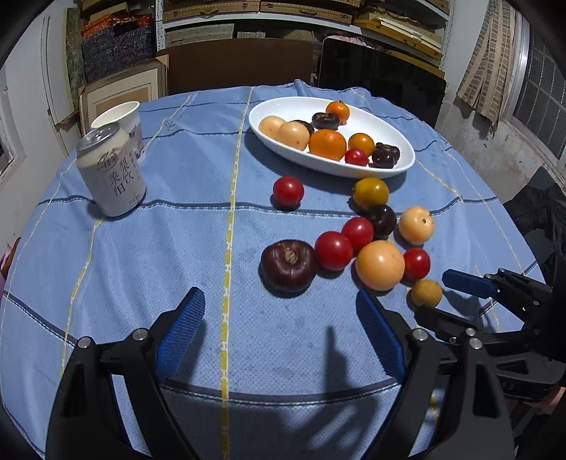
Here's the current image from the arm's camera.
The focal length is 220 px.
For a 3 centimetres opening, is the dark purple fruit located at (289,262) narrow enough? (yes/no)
no
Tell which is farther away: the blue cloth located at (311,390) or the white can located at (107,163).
the white can
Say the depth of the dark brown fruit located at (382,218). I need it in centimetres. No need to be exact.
18 centimetres
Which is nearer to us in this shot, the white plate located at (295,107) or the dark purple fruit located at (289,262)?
the dark purple fruit
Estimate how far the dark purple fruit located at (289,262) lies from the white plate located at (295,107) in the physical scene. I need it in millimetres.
319 millimetres
